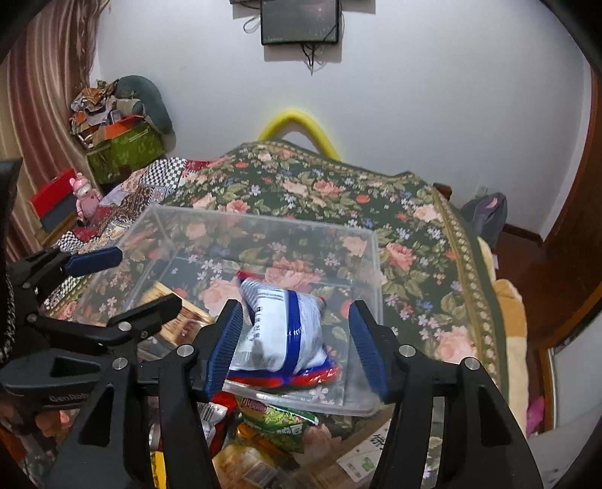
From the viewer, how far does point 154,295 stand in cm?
17.7

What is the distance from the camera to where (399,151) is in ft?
3.790

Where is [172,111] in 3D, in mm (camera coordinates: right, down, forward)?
(-829, -941, 1222)

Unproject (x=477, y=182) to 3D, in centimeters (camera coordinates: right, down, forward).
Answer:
(118.3, -43.0, 110.8)

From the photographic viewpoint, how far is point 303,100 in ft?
3.571

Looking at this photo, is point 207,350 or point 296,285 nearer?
point 207,350

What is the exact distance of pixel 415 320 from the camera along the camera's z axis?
22.8cm

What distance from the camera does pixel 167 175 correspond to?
782mm

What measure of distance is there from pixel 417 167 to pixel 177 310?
1436 mm

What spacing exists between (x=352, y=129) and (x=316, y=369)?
1.275m

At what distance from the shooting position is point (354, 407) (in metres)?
0.109

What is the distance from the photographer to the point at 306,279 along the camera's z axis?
0.856ft

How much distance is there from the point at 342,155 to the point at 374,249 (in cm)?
123.0

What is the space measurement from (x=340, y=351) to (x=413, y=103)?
1285 mm

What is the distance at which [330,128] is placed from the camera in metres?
1.171

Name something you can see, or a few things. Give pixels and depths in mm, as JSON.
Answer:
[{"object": "green packet", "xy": [278, 418], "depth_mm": 121}, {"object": "bin", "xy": [373, 241], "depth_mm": 199}]

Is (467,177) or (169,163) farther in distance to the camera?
(467,177)
